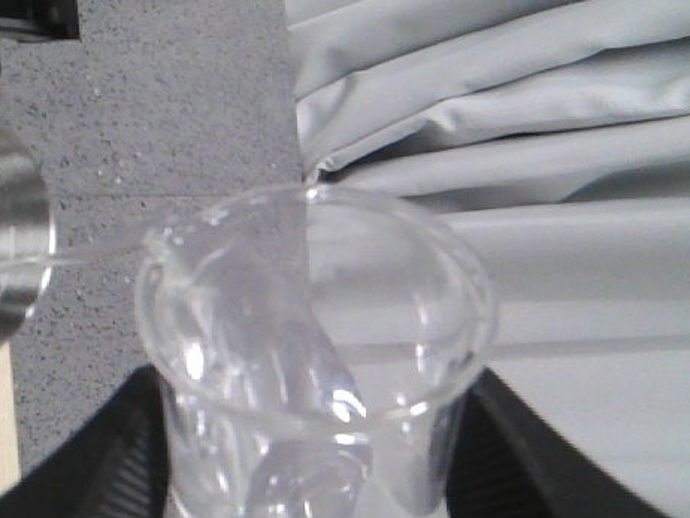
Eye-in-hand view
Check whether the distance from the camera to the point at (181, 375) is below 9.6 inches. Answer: Yes
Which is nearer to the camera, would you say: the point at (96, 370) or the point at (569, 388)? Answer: The point at (96, 370)
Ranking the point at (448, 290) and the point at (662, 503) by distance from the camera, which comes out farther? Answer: The point at (662, 503)
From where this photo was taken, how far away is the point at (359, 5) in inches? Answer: ~23.1 inches
